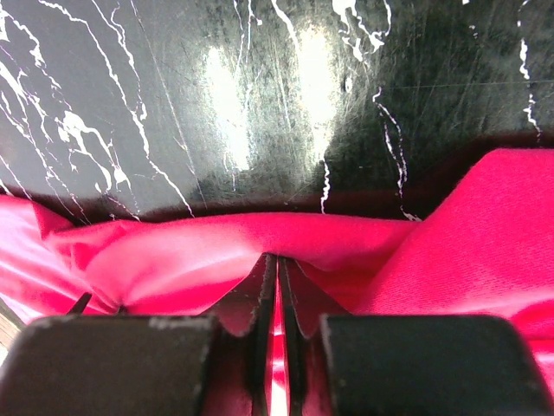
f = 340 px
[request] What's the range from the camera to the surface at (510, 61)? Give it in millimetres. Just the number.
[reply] 77
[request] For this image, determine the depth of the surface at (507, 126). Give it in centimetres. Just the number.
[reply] 8.5
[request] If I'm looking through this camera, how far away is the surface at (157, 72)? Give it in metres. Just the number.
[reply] 0.120
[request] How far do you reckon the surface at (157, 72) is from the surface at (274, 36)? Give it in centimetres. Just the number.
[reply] 4.8
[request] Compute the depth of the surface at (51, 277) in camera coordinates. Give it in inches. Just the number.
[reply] 10.5
